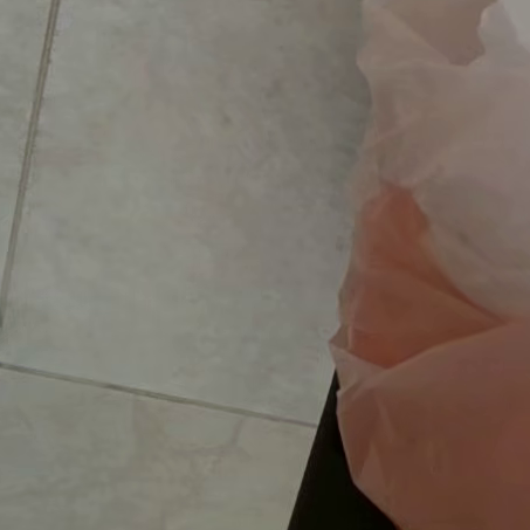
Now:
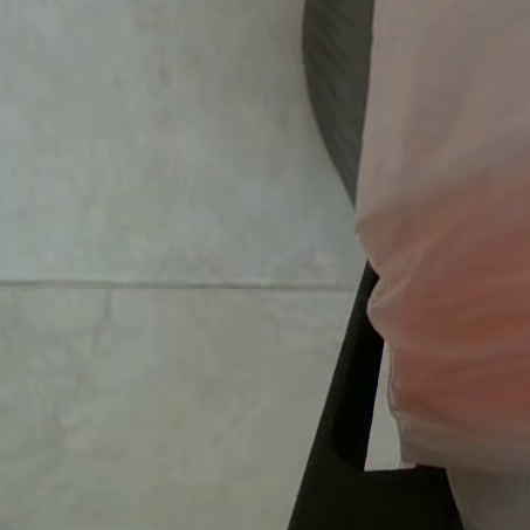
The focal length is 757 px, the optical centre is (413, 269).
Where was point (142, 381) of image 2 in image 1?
[247, 503]
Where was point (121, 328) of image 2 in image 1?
[243, 452]
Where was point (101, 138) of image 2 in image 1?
[273, 288]
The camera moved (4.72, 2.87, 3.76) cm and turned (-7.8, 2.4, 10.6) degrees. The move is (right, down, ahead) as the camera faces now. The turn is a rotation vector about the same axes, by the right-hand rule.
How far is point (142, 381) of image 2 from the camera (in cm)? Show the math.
Same point in image 1: (247, 503)
Lens distortion: small
With the camera's turn undone = (247, 503) rotated by (7.8, -2.4, -10.6) degrees = (255, 424)
Parallax in x = 255 − 142 = 113 px
Pixels from centre = 255 − 413 = -158 px
Depth = (focal length × move right − pixels from centre × move ahead) / parallax = (757 × 4.72 − (-158) × 3.76) / 113 = (3573.04 − (-594.08)) / 113 = 4167.12 / 113 = 36.9 cm
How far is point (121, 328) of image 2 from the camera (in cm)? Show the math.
Same point in image 1: (243, 452)
Lens distortion: small
With the camera's turn undone = (243, 452) rotated by (7.8, -2.4, -10.6) degrees = (241, 378)
Parallax in x = 241 − 121 = 120 px
Pixels from centre = 241 − 413 = -172 px
Depth = (focal length × move right − pixels from centre × move ahead) / parallax = (757 × 4.72 − (-172) × 3.76) / 120 = (3573.04 − (-646.72)) / 120 = 4219.76 / 120 = 35.2 cm
